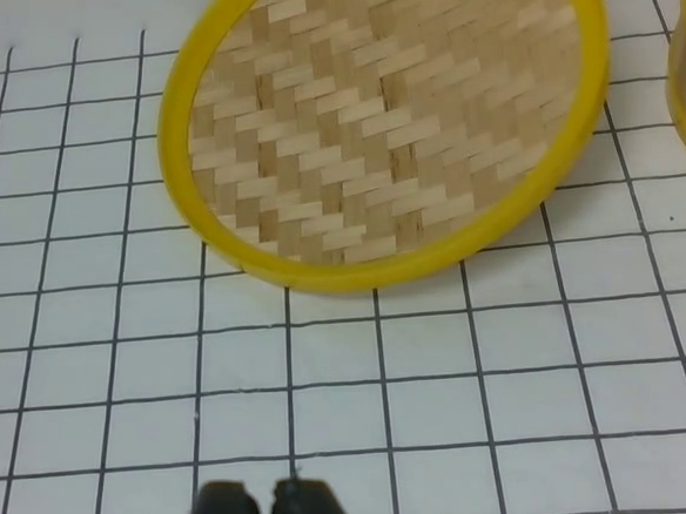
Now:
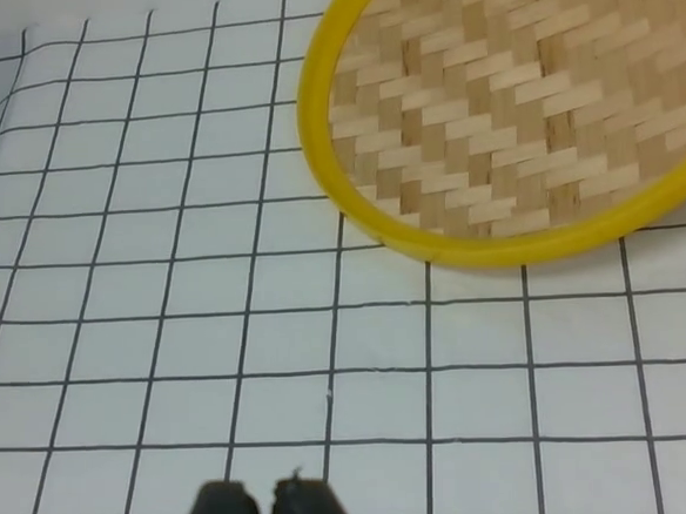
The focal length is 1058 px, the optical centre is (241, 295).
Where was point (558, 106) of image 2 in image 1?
[401, 139]
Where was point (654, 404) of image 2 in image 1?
[495, 412]
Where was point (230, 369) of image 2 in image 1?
[100, 396]
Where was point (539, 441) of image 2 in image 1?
[393, 452]
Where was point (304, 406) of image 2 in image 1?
[173, 429]
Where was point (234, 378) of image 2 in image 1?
[103, 405]
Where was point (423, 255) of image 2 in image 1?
[282, 281]
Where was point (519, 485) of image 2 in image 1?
[376, 493]
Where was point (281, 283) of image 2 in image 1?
[147, 311]
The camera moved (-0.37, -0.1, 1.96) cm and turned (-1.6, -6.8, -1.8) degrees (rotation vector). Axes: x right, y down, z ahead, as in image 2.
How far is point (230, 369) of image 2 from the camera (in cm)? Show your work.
In image 1: (100, 396)
Lens distortion: small
With the camera's turn undone = (100, 396) rotated by (1.6, 6.8, 1.8) degrees = (224, 363)
Disparity in x = 224 - 230 = -6 px, too small to triangulate
Estimated depth ≈ 54.8 cm
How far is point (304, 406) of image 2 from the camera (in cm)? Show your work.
In image 1: (173, 429)
Lens distortion: small
With the camera's turn undone = (173, 429) rotated by (1.6, 6.8, 1.8) degrees = (295, 399)
Disparity in x = 295 - 304 = -9 px, too small to triangulate
Estimated depth ≈ 52.4 cm
